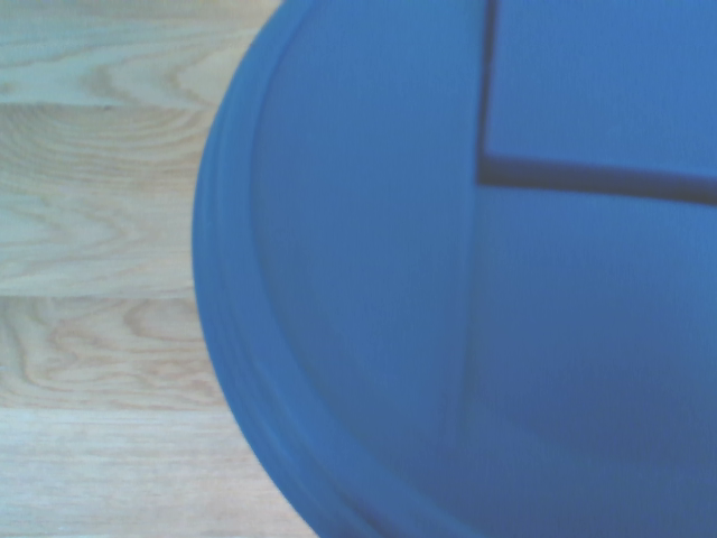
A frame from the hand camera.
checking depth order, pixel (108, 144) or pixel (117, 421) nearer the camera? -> I'd say pixel (117, 421).
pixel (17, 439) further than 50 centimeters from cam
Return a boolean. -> False
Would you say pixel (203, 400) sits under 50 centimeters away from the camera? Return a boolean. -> True
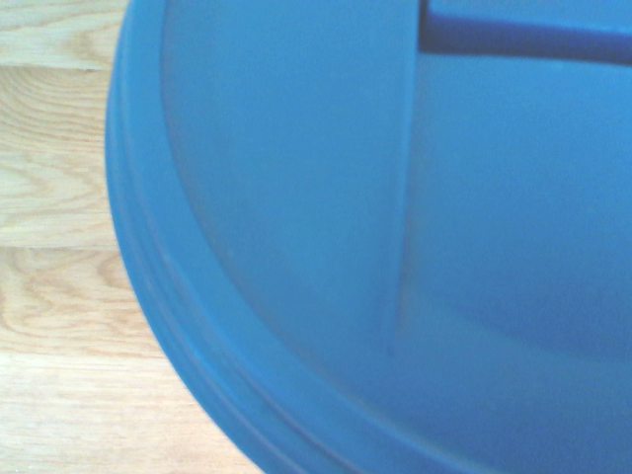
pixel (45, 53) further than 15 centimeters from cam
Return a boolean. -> True
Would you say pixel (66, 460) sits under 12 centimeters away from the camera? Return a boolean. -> False
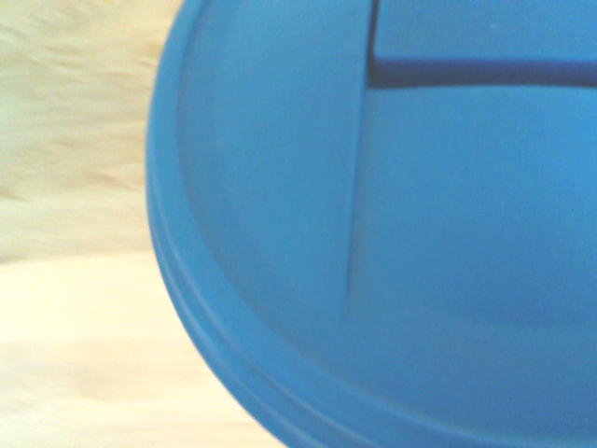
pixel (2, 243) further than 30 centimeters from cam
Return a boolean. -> True
